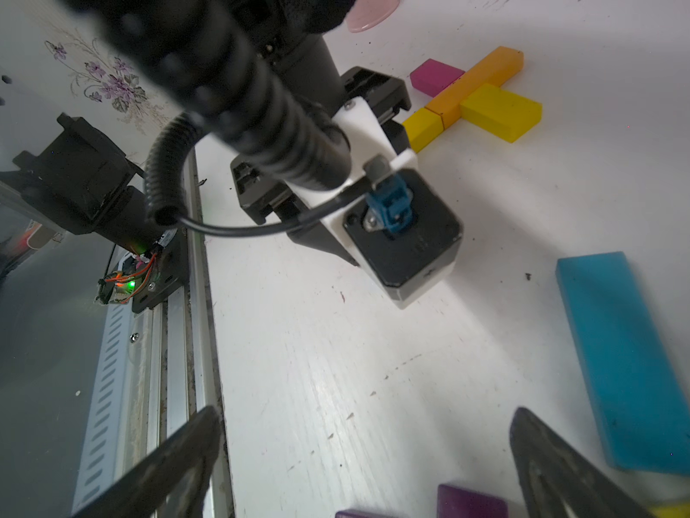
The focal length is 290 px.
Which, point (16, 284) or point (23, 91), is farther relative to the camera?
point (16, 284)

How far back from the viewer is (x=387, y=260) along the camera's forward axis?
0.110 metres

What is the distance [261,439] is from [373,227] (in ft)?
0.532

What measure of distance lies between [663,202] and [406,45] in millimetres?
338

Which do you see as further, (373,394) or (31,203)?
(31,203)

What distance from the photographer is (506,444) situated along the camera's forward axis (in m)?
0.137

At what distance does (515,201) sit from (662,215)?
7.4 cm

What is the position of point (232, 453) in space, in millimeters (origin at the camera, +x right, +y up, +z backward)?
(-76, -123, -201)

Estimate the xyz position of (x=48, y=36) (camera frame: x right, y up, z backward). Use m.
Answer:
(-0.456, 0.319, -0.466)

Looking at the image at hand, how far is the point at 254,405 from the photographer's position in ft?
0.695

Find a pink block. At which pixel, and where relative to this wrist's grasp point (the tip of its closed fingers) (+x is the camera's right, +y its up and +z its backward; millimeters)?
(436, 75), offset (90, 226, -198)

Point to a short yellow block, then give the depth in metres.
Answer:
(424, 128), 0.260 metres

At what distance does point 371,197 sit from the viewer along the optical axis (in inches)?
4.11

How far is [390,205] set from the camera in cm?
10.6

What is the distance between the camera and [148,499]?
6.8 centimetres

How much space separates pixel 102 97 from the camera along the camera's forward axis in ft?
1.733

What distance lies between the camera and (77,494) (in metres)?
0.240

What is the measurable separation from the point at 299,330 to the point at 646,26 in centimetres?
35.9

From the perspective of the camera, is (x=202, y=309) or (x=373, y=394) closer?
(x=373, y=394)

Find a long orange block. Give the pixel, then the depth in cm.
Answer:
(475, 80), 26.1 cm
